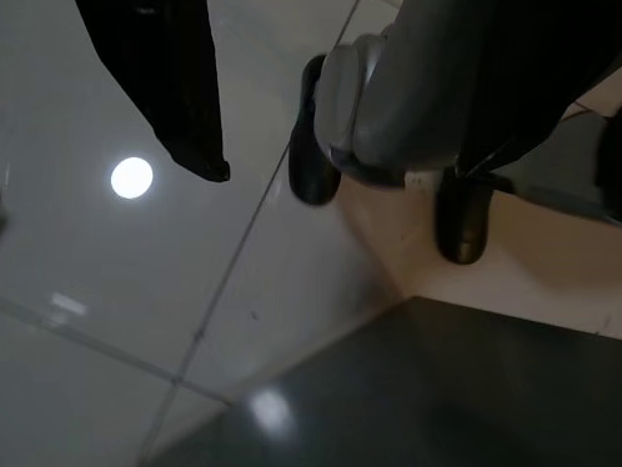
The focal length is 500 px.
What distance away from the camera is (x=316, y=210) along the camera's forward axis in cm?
64.2

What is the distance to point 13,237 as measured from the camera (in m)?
0.594

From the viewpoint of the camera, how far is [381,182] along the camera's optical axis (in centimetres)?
35.6

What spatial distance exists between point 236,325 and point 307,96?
0.988 ft

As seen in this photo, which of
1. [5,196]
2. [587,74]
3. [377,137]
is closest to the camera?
[587,74]

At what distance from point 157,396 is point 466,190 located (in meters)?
0.476

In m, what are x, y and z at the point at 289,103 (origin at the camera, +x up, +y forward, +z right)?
(0.167, 0.632, -0.028)

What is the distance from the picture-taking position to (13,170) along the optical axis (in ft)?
1.935

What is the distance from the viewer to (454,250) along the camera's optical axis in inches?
25.63

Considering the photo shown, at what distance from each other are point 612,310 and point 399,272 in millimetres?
321

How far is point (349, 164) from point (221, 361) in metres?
0.372

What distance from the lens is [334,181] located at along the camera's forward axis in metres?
0.628

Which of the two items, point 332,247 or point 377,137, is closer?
point 377,137

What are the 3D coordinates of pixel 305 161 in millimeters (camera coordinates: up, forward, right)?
(89, 616, -7)

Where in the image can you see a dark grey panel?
(450,433)

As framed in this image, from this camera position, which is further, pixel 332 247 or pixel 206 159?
pixel 332 247

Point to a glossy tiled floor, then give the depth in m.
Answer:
[89,335], 0.614 m

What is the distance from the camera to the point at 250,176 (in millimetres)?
631

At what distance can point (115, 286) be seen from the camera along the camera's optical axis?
617mm
